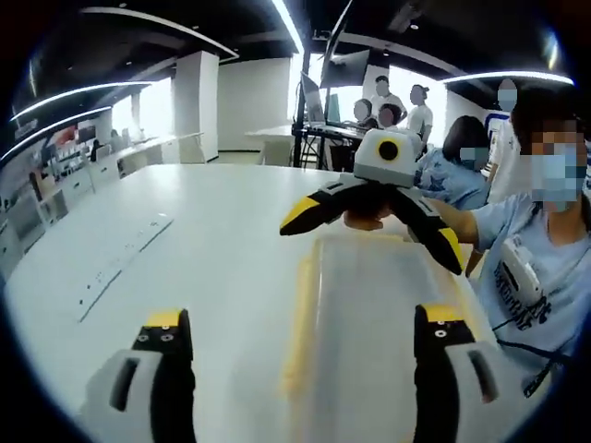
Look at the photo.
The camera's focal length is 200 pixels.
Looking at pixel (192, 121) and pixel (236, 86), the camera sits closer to pixel (192, 121).
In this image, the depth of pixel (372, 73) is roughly 11.4 feet.
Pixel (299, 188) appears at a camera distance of 1.8 feet.
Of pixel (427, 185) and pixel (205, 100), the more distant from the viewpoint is pixel (205, 100).
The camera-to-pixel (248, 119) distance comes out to 14.1 feet.
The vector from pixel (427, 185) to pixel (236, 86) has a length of 16.4 feet.
